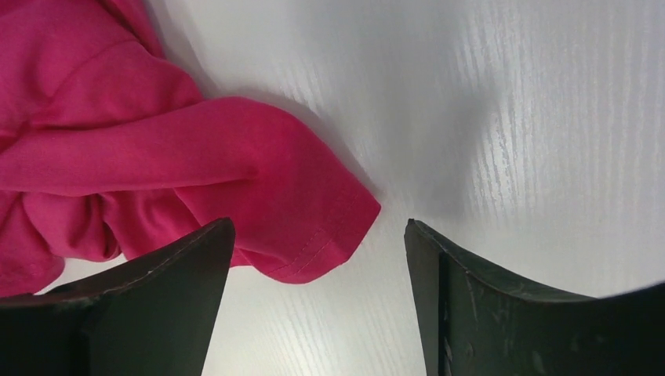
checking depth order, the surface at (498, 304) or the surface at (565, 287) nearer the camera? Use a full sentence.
Of the surface at (498, 304) and the surface at (565, 287), the shallower in depth is the surface at (498, 304).
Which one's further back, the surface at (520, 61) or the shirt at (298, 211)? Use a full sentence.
Between the surface at (520, 61) and the shirt at (298, 211), the more distant from the lens is the shirt at (298, 211).
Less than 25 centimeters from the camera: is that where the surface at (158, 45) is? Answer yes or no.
Yes.
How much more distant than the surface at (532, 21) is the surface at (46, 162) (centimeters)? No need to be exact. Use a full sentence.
With the surface at (532, 21) set to zero depth, the surface at (46, 162) sits at 3 centimeters.
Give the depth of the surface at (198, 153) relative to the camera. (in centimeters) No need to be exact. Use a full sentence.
The surface at (198, 153) sits 15 centimeters from the camera.
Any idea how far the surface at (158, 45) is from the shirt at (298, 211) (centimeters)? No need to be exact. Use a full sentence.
The estimated distance from the shirt at (298, 211) to the surface at (158, 45) is 10 centimeters.
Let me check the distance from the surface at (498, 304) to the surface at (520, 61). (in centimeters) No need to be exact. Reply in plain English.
Straight-line distance, the surface at (498, 304) to the surface at (520, 61): 10 centimeters.
